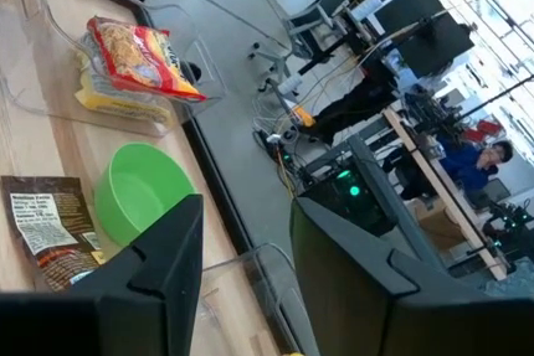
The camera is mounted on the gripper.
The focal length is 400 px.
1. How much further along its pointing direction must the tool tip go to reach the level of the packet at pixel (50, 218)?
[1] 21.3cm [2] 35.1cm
1
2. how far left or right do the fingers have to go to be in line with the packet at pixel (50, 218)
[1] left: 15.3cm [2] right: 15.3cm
1
